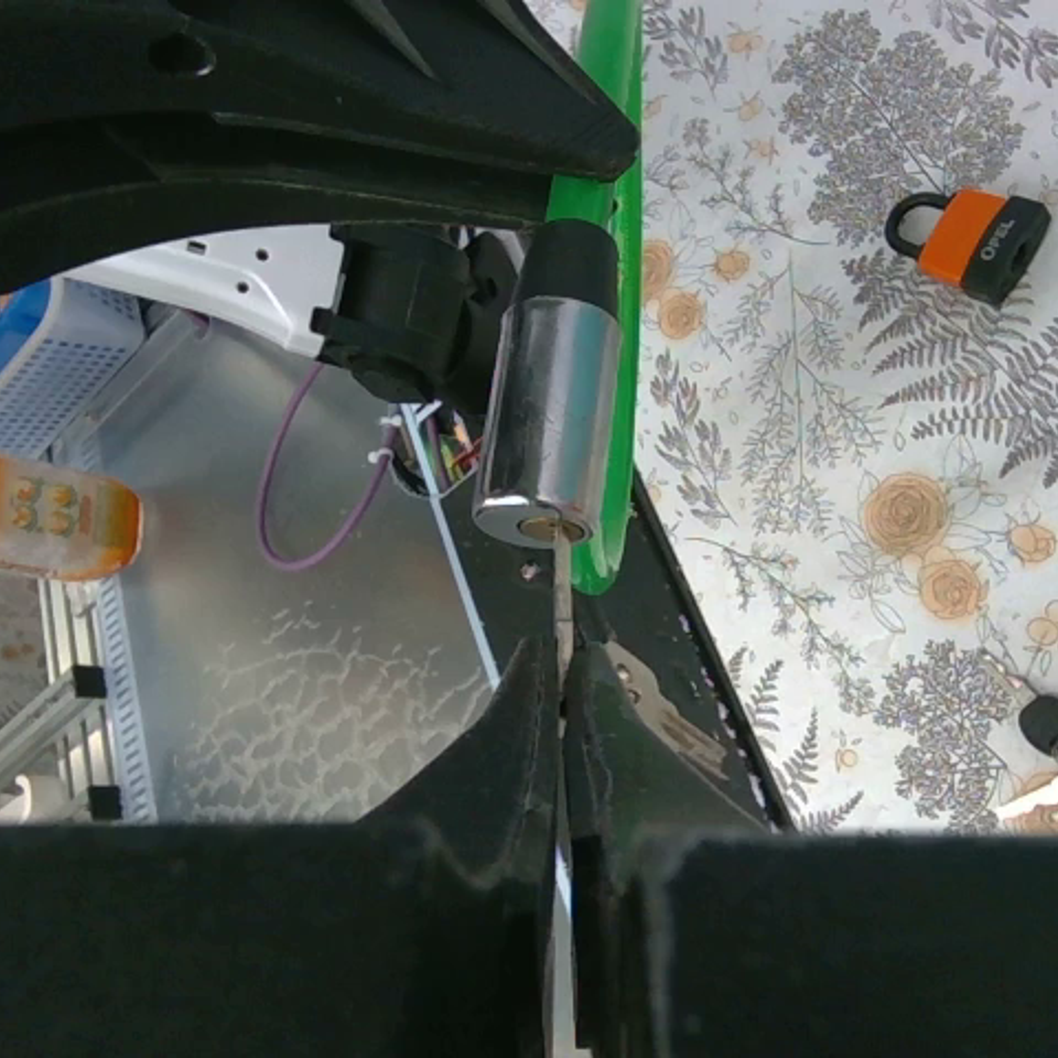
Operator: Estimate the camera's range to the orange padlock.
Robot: 430 mm
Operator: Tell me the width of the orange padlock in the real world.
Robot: 44 mm
